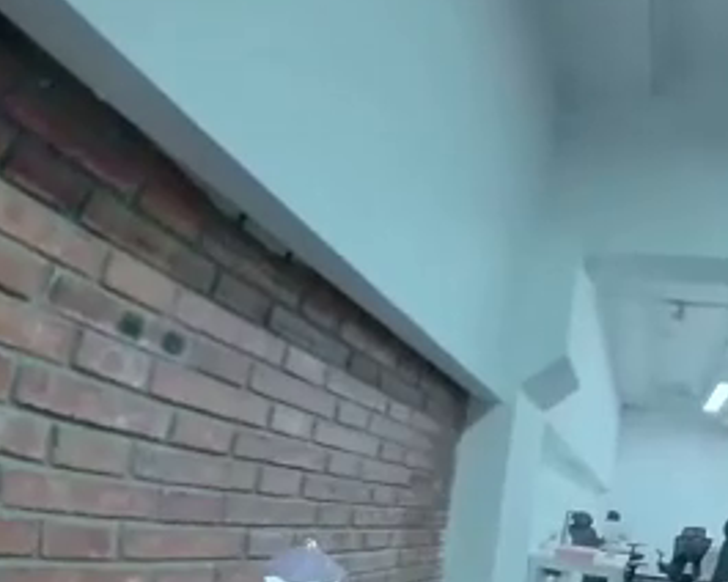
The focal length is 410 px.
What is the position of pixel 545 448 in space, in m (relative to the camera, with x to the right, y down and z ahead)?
(1.034, 0.915, 2.195)

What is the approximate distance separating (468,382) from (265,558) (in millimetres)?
826

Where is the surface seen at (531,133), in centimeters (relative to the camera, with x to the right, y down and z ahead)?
(63.2, -69.3, 170.9)

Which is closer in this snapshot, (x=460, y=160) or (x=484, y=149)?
(x=460, y=160)

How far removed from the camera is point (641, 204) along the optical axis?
1.600 metres

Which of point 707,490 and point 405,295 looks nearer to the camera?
point 405,295

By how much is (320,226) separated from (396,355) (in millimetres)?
505

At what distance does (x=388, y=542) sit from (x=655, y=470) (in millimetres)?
4335

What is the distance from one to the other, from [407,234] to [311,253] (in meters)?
0.255

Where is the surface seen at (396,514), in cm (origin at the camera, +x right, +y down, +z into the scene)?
(5.5, 61.8, 109.2)

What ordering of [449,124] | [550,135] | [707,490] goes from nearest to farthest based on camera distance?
[449,124] → [550,135] → [707,490]

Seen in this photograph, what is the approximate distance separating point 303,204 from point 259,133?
0.130 metres

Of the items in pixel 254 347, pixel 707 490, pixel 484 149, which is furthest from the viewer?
pixel 707 490

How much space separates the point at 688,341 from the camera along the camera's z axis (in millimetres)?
3274

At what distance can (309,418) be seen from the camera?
900 millimetres

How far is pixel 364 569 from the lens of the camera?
94.6 centimetres

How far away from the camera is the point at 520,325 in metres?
1.496

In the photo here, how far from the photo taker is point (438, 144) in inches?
43.75

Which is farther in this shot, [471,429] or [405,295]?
[471,429]

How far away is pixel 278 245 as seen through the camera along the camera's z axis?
2.912 feet

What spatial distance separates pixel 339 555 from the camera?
0.896 meters

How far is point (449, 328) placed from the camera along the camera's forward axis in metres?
1.133

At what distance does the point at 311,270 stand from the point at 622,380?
15.481 feet
